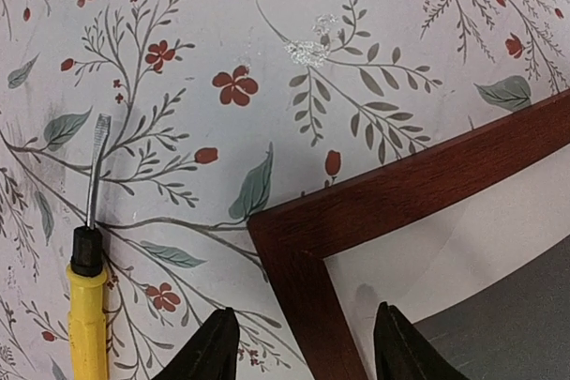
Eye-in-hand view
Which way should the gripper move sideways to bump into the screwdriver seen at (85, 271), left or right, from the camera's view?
left
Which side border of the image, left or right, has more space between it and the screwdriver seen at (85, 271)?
right
